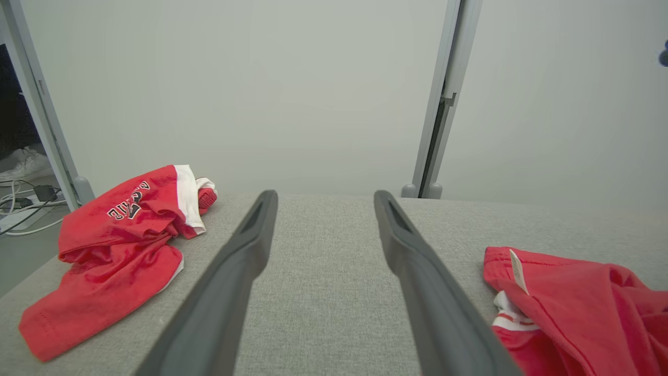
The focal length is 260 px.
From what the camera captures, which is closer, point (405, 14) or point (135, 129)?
point (405, 14)

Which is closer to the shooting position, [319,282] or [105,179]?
[319,282]

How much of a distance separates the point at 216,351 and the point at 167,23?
733 mm

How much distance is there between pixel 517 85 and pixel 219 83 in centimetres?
75.7

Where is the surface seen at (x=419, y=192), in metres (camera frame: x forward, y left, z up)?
(0.799, -0.272, -0.034)

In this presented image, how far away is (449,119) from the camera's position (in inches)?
26.92

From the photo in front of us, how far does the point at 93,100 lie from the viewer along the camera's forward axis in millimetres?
624

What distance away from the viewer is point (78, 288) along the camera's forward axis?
0.20m

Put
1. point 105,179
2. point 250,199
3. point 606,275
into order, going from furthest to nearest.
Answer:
point 105,179 → point 250,199 → point 606,275

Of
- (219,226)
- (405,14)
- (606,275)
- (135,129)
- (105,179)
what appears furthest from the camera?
(105,179)

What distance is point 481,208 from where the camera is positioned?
1.369ft

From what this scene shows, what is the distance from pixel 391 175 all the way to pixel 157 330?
637 millimetres

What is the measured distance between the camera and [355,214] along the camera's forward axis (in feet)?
1.23

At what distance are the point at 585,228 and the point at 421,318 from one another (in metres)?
0.46

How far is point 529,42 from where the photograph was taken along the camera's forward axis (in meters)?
0.59

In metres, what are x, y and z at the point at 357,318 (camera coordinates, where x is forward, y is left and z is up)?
(0.218, -0.021, -0.118)

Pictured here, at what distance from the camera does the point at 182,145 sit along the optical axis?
0.69 metres

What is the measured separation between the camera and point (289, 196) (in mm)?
427

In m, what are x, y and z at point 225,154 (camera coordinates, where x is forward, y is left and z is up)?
(0.701, 0.297, 0.074)

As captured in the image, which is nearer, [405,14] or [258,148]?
[405,14]

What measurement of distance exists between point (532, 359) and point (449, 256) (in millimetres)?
123

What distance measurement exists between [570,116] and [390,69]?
1.718 ft

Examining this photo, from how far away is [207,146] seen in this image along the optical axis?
689 mm
